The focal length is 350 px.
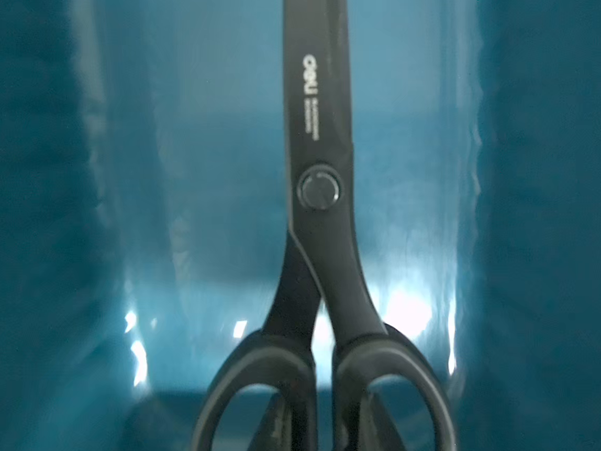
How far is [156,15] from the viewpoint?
11.8cm

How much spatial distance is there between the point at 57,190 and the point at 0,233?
0.071 feet

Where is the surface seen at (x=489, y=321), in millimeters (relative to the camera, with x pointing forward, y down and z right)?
(124, 32, 68)

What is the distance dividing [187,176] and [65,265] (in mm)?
47

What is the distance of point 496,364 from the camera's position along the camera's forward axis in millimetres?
122

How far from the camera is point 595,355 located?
0.08 metres

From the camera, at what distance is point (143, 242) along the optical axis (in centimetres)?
13.6

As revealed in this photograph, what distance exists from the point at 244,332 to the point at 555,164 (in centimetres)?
12.0

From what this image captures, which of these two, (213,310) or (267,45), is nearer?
(267,45)

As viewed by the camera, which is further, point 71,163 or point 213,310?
point 213,310

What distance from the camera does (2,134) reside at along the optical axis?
10.1 centimetres

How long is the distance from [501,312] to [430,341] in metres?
0.03

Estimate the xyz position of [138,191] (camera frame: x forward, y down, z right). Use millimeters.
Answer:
(132, -12, -58)

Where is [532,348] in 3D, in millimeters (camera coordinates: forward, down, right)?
(104, 35, 70)

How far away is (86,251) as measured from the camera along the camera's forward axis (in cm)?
12.9

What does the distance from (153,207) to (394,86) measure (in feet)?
0.32

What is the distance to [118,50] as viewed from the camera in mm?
121

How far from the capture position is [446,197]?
0.12 m

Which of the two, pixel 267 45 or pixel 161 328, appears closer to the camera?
pixel 267 45

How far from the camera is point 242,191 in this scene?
0.13m

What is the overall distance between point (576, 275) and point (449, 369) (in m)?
0.07
